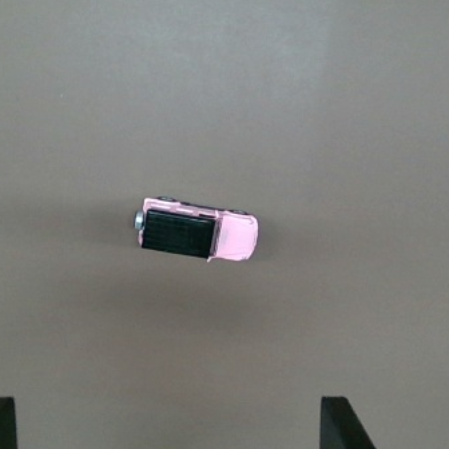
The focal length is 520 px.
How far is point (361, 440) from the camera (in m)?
0.123
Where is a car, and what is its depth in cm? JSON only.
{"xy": [175, 226], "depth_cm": 52.6}
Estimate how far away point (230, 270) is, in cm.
59.1
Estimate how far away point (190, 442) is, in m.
0.628
